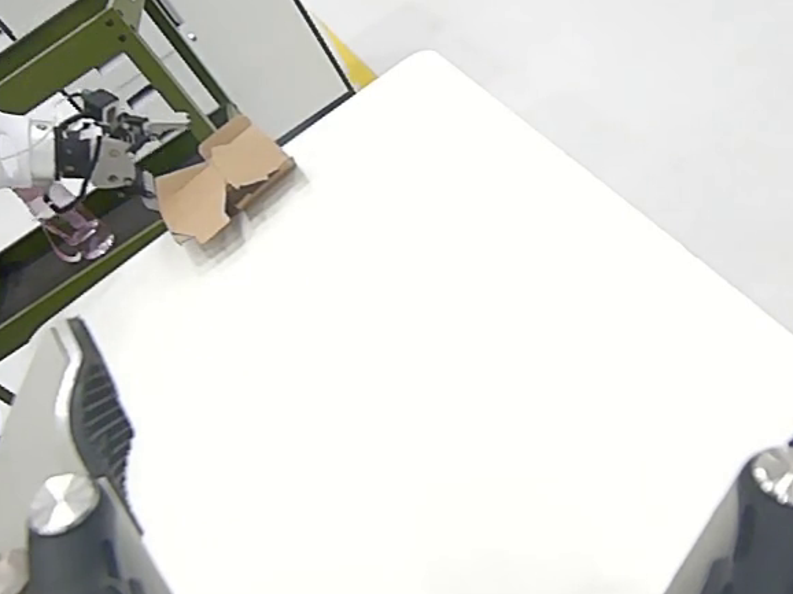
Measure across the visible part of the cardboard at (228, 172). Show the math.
Physical size ≈ 14.0 cm
Endpoints: (166, 224), (270, 138)
Size in pixels = √((270 − 166)² + (224 − 138)²) = 135 px
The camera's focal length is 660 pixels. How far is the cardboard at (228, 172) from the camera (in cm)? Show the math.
Depth = focal length × physical size / size in pixels = 660 × 14.0 / 135 = 68.4 cm
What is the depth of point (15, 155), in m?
0.69
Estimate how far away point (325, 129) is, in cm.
73.7
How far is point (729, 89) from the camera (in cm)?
143.3
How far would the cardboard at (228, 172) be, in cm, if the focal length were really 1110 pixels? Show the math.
Depth = focal length × physical size / size in pixels = 1110 × 14.0 / 135 = 115.1 cm
